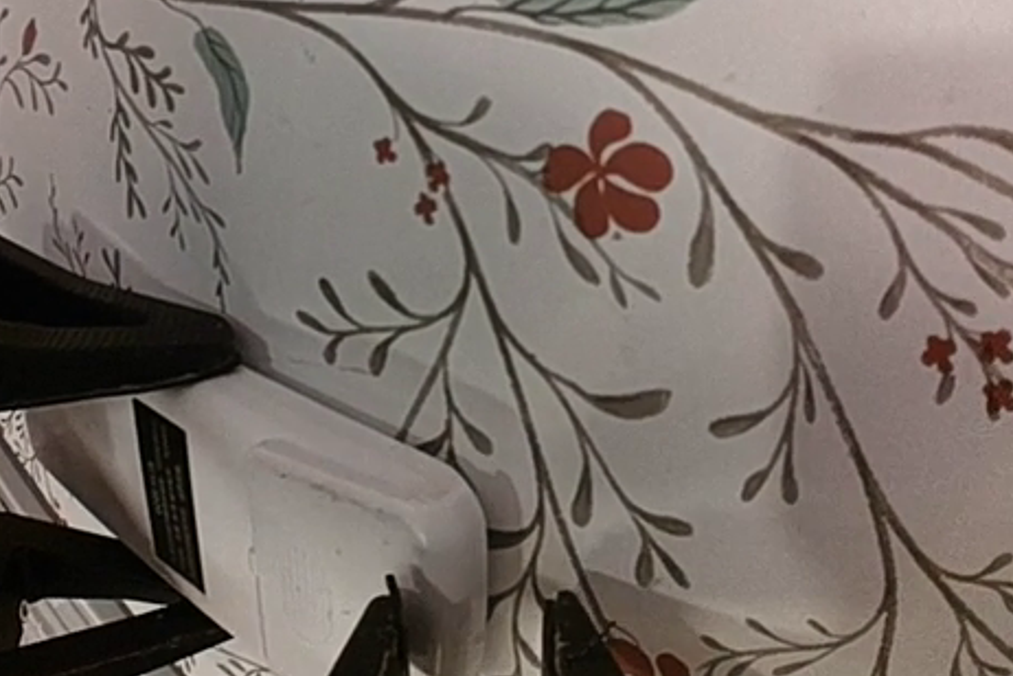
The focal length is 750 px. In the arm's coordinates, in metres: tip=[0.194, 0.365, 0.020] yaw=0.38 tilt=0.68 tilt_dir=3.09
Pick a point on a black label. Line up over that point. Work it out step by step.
Black label: pixel (158, 435)
Where the gripper would land: (485, 609)
Error right in the picture: about -0.064 m
Error up in the picture: about 0.014 m
Picture right, in the arm's axes = (cos(yaw), sin(yaw)) = (cos(0.38), sin(0.38)) = (0.929, 0.371)
Picture up, in the arm's axes = (-sin(yaw), cos(yaw)) = (-0.371, 0.929)
Move = error right * picture right + error up * picture up = -0.064 * (0.929, 0.371) + 0.014 * (-0.371, 0.929) = (-0.065, -0.011) m
Target = tip + move = (0.194, 0.365) + (-0.065, -0.011) = (0.129, 0.354) m
Length of the move = sqrt((-0.065)^2 + (-0.011)^2) = 0.066 m
Lined up before the move (within 0.02 m)? 0.066 >= 0.02, so no
